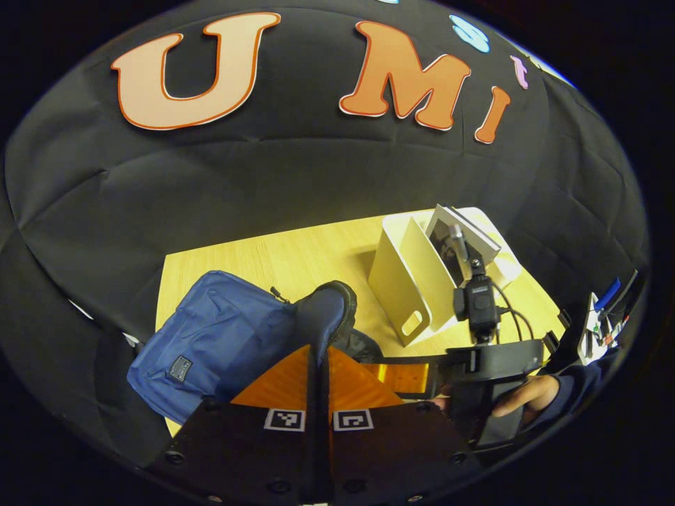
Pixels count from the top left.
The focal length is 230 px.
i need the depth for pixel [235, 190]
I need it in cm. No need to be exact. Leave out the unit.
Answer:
45
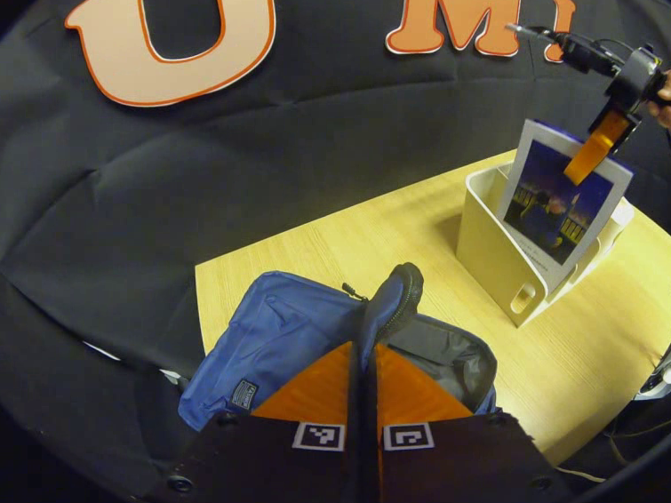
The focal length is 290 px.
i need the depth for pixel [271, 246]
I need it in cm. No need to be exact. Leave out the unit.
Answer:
61
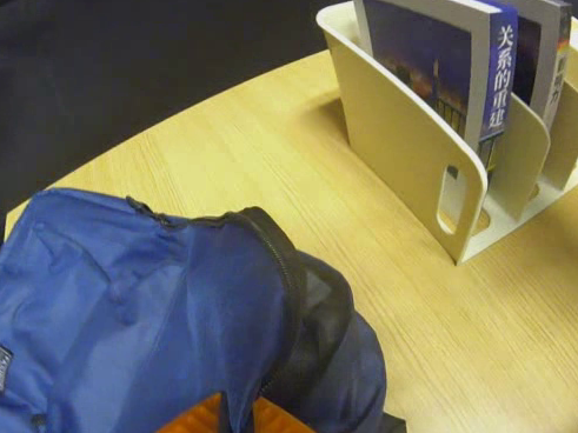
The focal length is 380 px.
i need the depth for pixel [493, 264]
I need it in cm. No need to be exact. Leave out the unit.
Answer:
36
